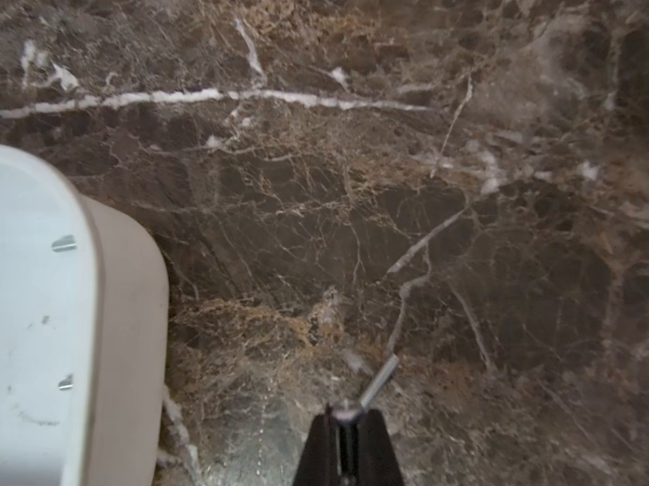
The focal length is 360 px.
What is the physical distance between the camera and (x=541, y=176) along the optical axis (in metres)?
0.160

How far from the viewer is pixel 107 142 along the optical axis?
0.637 feet

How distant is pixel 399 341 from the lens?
0.161 meters

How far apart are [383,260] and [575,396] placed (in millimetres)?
95

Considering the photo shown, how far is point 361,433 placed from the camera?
0.086 metres

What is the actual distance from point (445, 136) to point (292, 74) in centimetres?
8.3

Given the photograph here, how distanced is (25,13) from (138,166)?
0.118 meters

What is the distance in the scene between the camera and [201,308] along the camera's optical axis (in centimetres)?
17.6

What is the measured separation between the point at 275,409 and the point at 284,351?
0.95 inches

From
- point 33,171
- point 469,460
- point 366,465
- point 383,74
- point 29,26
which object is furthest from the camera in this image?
point 29,26

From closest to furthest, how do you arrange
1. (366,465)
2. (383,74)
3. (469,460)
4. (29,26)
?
1. (366,465)
2. (469,460)
3. (383,74)
4. (29,26)

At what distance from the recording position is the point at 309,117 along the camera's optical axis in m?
0.180

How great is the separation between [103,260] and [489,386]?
0.155 meters

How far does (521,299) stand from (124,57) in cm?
23.3

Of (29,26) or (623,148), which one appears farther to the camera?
(29,26)

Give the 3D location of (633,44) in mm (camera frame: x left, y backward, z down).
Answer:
(-146, -161, -87)

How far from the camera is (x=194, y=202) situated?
0.600 feet

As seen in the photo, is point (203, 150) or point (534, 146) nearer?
point (534, 146)

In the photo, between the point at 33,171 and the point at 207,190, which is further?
the point at 207,190

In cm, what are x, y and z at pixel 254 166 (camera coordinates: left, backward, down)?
(3.5, -18.1, -3.6)

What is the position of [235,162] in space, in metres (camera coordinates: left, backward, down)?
(0.045, -0.182, -0.038)

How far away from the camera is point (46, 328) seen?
0.183 metres

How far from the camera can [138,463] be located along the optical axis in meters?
0.148
